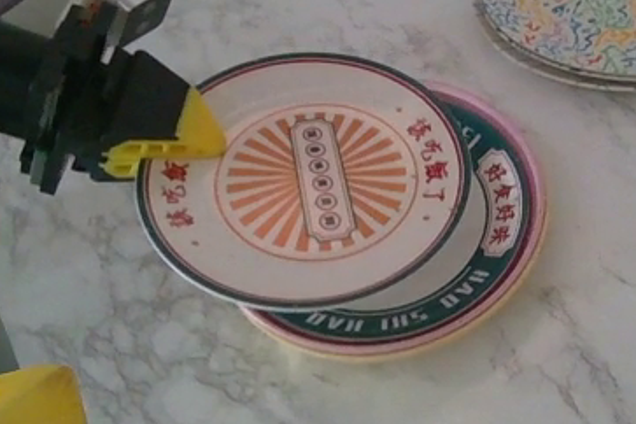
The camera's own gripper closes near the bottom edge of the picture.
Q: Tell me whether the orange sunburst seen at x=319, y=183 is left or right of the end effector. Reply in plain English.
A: Looks like left.
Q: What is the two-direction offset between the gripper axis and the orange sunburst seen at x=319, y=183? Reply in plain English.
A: Go 0.037 metres to the left and 0.110 metres down.
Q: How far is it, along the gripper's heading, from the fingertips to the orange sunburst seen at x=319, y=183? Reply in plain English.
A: That'd be 0.267 metres.
